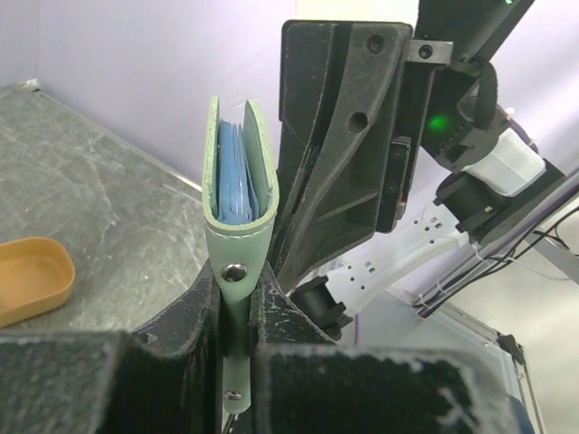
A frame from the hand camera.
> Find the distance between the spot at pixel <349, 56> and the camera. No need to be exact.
about 7 inches
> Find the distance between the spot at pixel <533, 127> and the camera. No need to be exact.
about 26 inches
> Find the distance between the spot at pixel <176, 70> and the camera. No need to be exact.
about 30 inches
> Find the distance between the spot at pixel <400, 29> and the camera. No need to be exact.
about 6 inches
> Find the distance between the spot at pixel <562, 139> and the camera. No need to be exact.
about 26 inches
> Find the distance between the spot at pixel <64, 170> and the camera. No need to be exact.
about 27 inches
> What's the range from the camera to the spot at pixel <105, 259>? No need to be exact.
about 24 inches
